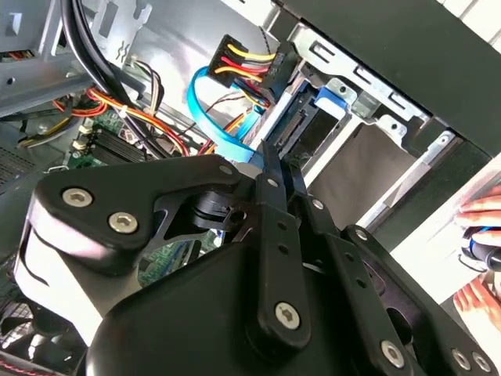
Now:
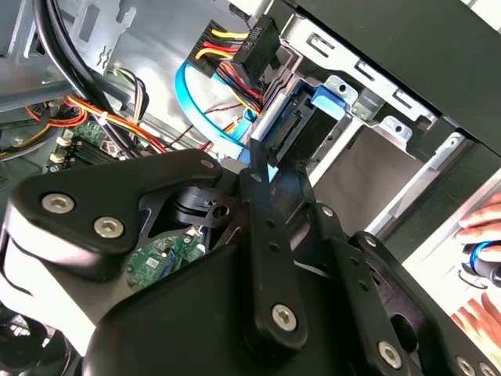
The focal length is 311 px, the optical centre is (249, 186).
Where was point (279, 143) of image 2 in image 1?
[285, 139]
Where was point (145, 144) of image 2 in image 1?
[161, 132]
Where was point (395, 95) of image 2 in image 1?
[390, 97]
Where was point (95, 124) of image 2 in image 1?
[113, 113]
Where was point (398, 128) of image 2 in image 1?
[394, 126]
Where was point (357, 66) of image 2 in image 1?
[355, 71]
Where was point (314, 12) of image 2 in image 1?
[316, 24]
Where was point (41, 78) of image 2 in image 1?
[66, 72]
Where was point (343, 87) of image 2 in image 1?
[343, 88]
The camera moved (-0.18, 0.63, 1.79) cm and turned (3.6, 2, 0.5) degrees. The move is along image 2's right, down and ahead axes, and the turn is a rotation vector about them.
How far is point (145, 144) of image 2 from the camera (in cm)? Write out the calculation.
In image 1: (161, 132)
Lens distortion: small
Without the rotation = (161, 132) rotated by (-3.6, -2, -0.5) degrees = (150, 152)
Parallax in y = 152 - 144 = 8 px, too small to triangulate
Depth ≈ 31.5 cm
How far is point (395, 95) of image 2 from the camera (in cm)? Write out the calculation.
In image 1: (390, 97)
Lens distortion: small
Without the rotation = (390, 97) rotated by (-3.6, -2, -0.5) degrees = (374, 118)
Parallax in y = 118 - 95 = 23 px
Pixels from centre = 118 - 186 = -68 px
Depth = (focal length × move down - pixels from centre × move ahead) / parallax = (311 × 0.63 - (-68) × 1.79) / 23 = (195.93 - (-121.72)) / 23 = 317.65 / 23 = 13.8 cm
